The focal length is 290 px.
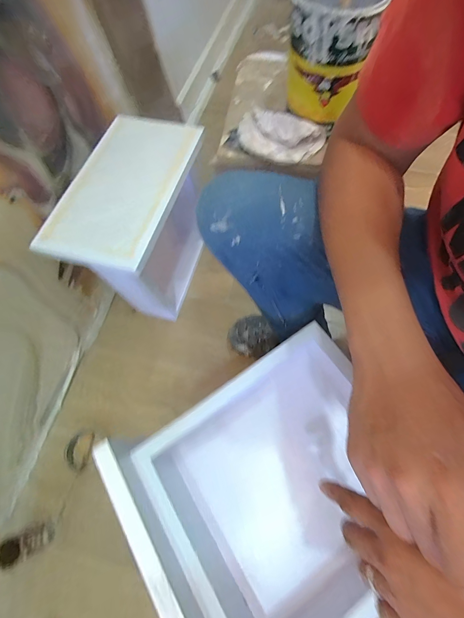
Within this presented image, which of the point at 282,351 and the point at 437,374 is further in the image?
the point at 282,351

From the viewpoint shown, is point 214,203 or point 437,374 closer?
point 437,374

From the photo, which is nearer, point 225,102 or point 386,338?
point 386,338

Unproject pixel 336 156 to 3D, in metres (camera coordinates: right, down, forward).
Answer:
(0.116, -0.168, 0.299)

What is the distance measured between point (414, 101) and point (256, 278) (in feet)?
0.76

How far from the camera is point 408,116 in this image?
22.8cm

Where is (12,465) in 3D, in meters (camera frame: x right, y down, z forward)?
(-0.450, 0.323, 0.669)

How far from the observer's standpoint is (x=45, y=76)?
541 mm

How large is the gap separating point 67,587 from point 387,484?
0.77 m

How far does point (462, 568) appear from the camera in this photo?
147 millimetres

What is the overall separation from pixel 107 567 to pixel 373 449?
2.420ft

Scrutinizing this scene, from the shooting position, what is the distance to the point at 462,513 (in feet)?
0.50

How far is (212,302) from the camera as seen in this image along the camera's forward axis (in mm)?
831

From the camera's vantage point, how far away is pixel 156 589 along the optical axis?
1.087 ft

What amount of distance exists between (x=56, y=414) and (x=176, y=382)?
0.28 m

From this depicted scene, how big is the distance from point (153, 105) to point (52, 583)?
1.31m

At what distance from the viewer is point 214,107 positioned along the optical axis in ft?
3.87

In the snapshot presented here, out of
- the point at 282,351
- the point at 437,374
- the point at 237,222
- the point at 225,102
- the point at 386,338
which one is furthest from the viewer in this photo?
the point at 225,102

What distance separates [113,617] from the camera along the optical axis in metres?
0.62

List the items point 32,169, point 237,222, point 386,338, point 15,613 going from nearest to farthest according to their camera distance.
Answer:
1. point 386,338
2. point 237,222
3. point 32,169
4. point 15,613

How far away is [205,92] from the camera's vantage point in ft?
3.79

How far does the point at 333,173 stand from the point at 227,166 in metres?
0.35

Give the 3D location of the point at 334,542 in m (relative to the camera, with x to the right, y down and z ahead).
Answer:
(0.148, 0.325, 0.411)
